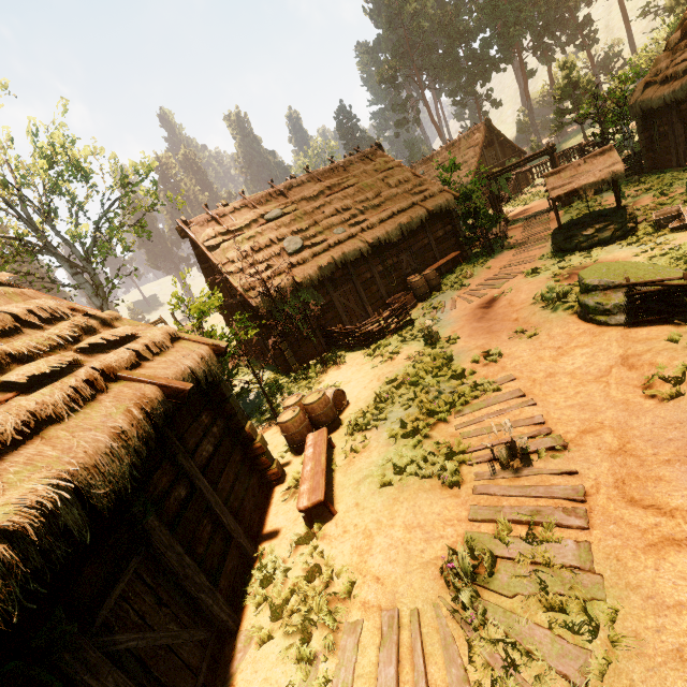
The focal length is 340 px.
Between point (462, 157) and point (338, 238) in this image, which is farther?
point (462, 157)

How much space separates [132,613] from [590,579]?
200 inches

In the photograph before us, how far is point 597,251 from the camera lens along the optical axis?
11664 mm

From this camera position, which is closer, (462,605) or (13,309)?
(462,605)

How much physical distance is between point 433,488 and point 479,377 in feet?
11.4

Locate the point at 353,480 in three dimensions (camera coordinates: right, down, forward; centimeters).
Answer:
(20, 265, 664)

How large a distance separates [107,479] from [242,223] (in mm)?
14447

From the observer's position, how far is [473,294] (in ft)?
44.6

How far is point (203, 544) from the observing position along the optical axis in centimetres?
518

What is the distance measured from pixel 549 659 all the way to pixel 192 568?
14.0ft

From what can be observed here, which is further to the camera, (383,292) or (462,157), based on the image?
(462,157)

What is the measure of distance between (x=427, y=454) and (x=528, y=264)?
1107 centimetres

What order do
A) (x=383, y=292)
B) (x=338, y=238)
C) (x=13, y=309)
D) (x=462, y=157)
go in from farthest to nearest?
(x=462, y=157)
(x=383, y=292)
(x=338, y=238)
(x=13, y=309)

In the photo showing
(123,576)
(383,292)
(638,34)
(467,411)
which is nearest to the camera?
(123,576)

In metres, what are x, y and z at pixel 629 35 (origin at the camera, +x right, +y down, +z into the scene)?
(38.62, -41.52, 46.38)

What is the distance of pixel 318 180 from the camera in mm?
18547

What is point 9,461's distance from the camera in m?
3.31

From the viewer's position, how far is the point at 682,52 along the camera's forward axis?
1527 cm

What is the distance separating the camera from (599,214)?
42.4ft

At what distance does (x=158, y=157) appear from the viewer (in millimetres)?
78375

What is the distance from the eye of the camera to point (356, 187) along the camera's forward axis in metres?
18.0

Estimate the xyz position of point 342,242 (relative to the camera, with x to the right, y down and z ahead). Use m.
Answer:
(-0.02, -4.67, 15.82)

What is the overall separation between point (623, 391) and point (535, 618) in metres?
4.34
